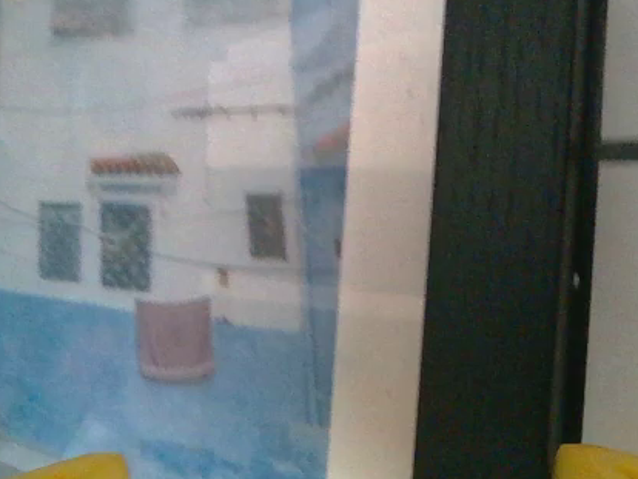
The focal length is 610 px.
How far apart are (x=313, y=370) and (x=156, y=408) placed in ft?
0.14

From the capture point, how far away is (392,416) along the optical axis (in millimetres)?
110

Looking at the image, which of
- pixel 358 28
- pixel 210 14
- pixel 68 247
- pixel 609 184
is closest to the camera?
pixel 609 184

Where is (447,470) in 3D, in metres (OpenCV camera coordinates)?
(0.022, 0.040, 0.103)

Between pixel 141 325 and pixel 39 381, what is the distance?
0.04 m

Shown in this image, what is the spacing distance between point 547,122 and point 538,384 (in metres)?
0.04

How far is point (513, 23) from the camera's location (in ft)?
0.34

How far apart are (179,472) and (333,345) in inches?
1.99

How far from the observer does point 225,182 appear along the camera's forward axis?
0.450ft

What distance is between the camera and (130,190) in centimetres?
15.2

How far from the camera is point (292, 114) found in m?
0.13

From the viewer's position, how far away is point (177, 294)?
0.14 meters

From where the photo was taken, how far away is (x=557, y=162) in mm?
98

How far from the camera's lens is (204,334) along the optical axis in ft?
0.46

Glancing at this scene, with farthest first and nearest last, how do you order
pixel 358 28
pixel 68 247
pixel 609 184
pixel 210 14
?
pixel 68 247 → pixel 210 14 → pixel 358 28 → pixel 609 184

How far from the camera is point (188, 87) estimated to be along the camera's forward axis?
14.5 centimetres

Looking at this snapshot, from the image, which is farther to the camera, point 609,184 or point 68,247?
point 68,247

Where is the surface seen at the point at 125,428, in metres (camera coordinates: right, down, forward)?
(-0.047, 0.046, 0.148)

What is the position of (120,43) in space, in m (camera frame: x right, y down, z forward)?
(-0.051, -0.050, 0.159)

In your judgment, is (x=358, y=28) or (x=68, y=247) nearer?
(x=358, y=28)

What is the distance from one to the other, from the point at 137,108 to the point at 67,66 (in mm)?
33

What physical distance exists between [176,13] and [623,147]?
0.11 m
